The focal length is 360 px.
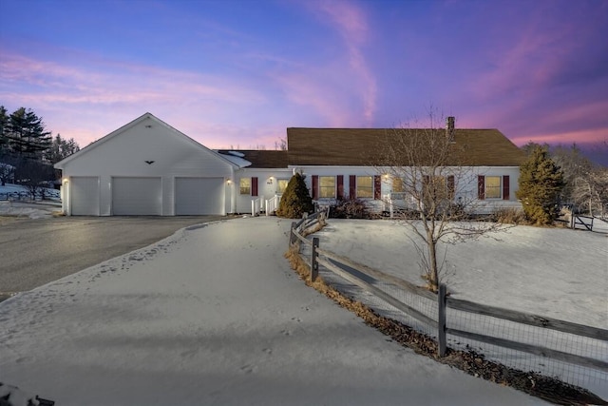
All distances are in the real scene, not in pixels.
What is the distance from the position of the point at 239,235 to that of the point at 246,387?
33.8ft

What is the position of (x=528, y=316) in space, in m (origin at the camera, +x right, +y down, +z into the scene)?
(2.87, 1.44, 4.56)

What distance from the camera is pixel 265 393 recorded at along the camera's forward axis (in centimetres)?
372

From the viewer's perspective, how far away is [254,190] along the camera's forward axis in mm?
24109

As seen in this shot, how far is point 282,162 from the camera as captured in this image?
25422 mm

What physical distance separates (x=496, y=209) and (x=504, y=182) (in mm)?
3028

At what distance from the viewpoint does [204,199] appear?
23469mm

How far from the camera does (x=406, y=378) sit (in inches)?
165

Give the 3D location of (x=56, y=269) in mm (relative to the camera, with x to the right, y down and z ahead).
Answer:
(-6002, 1613, 8656)

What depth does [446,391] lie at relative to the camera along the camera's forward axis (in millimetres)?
3963

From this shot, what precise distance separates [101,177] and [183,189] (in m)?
5.23

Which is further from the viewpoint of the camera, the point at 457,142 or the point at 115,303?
the point at 457,142

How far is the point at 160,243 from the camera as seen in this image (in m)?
12.1

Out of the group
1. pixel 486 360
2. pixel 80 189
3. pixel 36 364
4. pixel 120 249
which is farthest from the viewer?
pixel 80 189

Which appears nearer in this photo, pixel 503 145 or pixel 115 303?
pixel 115 303

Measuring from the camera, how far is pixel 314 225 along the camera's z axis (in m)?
16.8

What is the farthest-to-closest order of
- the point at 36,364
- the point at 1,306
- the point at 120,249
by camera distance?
the point at 120,249
the point at 1,306
the point at 36,364

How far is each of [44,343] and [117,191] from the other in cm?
2066

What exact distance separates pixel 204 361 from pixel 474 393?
313cm

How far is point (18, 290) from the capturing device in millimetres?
6961

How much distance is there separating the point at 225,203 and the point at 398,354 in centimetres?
1975

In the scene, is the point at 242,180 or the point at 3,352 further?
the point at 242,180

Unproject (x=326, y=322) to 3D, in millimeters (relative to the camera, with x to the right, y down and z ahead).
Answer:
(367, 1969, 5871)
